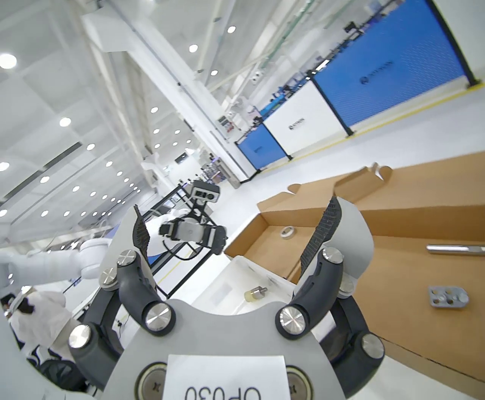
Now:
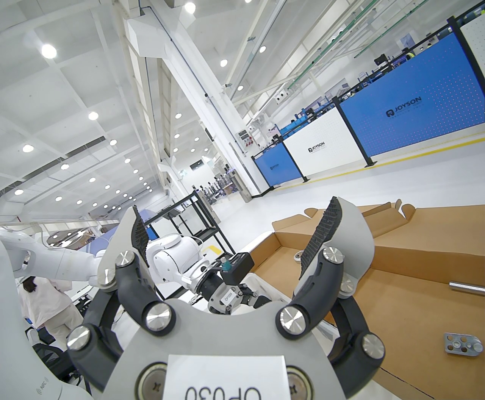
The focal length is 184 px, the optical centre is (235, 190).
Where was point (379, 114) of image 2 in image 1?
[354, 83]
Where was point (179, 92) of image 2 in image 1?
[151, 85]
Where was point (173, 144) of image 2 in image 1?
[154, 140]
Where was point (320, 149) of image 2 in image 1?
[301, 126]
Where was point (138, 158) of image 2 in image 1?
[120, 160]
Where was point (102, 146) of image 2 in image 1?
[80, 153]
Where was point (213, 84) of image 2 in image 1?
[185, 71]
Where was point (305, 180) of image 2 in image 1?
[290, 158]
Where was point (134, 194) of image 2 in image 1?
[122, 197]
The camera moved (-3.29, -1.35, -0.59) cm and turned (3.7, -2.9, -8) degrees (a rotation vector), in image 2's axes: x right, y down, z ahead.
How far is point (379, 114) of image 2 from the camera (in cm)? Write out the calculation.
Same point in image 1: (354, 83)
Lens distortion: too large to triangulate
Estimated depth ≈ 226.3 cm
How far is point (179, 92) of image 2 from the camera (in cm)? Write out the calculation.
Same point in image 1: (151, 85)
Lens distortion: small
With the camera's turn undone = (151, 85) rotated by (-3.7, 2.9, 8) degrees = (178, 93)
Disparity in x = 178 − 179 = -1 px, too small to triangulate
Estimated depth ≈ 441.6 cm
